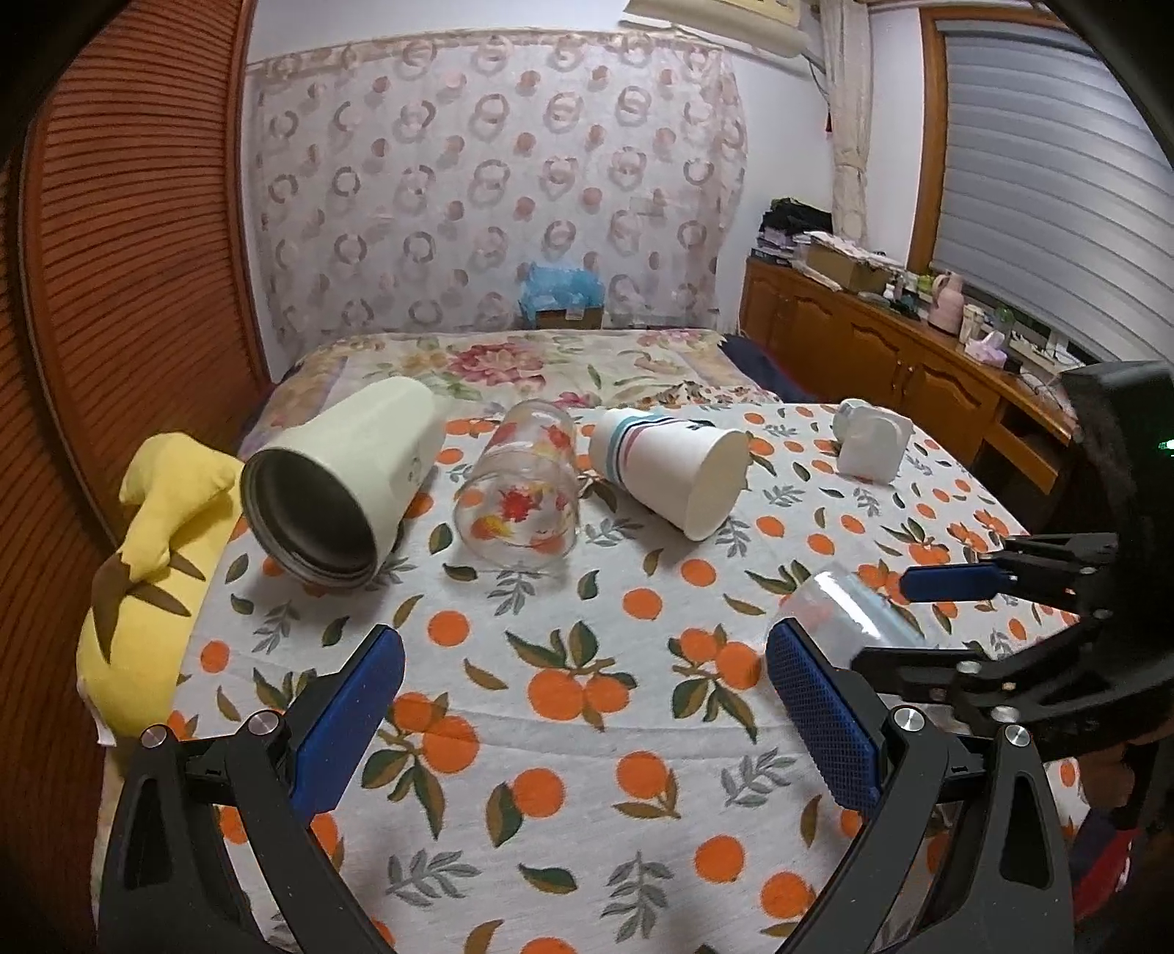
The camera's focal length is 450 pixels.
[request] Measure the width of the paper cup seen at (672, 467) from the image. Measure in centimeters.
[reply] Probably around 5.8 centimeters.
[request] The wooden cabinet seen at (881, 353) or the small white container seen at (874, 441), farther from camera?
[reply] Looks like the wooden cabinet.
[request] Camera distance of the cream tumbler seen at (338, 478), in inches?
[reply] I'd estimate 7.0 inches.
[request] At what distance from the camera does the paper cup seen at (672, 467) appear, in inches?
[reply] 9.6 inches or so.
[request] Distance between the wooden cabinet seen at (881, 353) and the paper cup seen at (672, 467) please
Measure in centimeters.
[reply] Roughly 158.3 centimeters.
